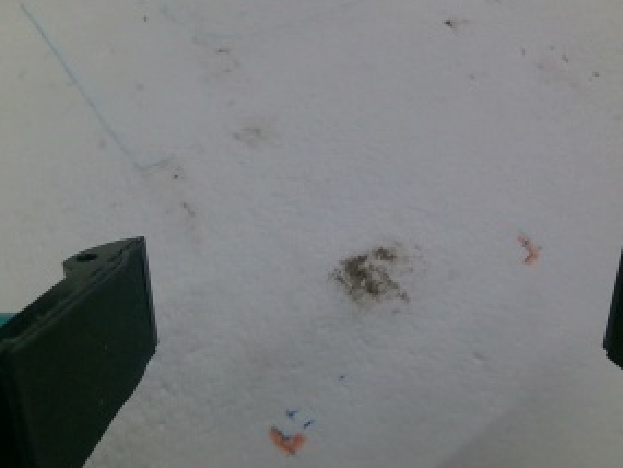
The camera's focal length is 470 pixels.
Prompt: Depth of point (x=388, y=241) from the viewer? Say it as you would aloud.
Response: One hundred fifty-four millimetres.

Prompt: From the camera, how far is point (x=49, y=265)? Say it as you would aloud.
Response: One hundred forty-three millimetres.

Prompt: What's farther from the viewpoint: point (x=368, y=324) or point (x=521, y=5)?
Response: Point (x=521, y=5).

Prompt: Q: distance between point (x=5, y=84) and point (x=49, y=265)? Say it as you would aloud.
Response: Ninety-four millimetres.

Prompt: From this vantage point, how far off is point (x=427, y=431)? Say it as you would aloud.
Response: One hundred twenty millimetres.

Prompt: Checking: how far is point (x=237, y=182) from my camera right now? Say it as you would aloud.
Response: One hundred sixty-six millimetres.

Prompt: Along the viewing direction, how far away is point (x=5, y=84)? Say it as you would aloud.
Response: One hundred ninety millimetres.

